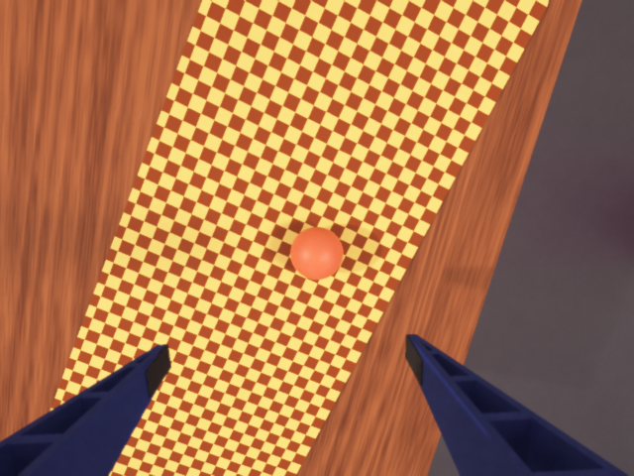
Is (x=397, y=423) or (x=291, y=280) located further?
(x=397, y=423)

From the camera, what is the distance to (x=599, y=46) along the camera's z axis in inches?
43.09

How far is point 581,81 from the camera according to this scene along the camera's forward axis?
111.4cm

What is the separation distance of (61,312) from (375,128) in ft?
1.044

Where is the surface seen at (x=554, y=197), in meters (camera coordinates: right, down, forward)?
(0.855, -0.145, 1.188)

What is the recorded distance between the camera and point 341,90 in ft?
0.869

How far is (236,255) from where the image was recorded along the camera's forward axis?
0.287m

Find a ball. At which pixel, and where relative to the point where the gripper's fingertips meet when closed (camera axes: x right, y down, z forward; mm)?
(316, 253), offset (12, -37, 104)

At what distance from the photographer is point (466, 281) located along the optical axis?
30.4 cm

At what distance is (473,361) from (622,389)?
2.153 feet

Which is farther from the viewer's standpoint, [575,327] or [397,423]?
[575,327]

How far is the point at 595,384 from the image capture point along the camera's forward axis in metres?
1.345

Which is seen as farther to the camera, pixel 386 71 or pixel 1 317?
pixel 1 317

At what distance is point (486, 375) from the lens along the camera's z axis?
131.6 cm

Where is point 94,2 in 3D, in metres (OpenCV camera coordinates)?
(-0.168, -0.177, 0.248)

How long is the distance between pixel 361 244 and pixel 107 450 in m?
0.225

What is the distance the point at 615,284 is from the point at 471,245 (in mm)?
1404

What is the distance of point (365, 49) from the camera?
10.23 inches
